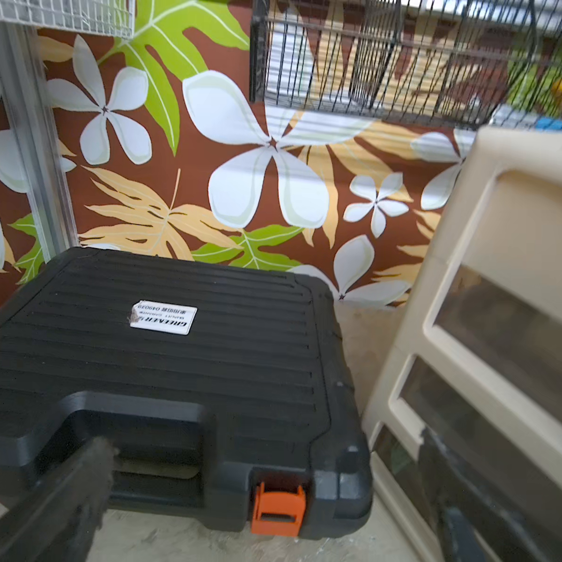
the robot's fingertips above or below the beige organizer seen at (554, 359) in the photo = Below
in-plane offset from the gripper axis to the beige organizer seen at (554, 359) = Right: 6 inches and down: 1 inch
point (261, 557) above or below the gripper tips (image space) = Below
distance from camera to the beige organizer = 7 inches
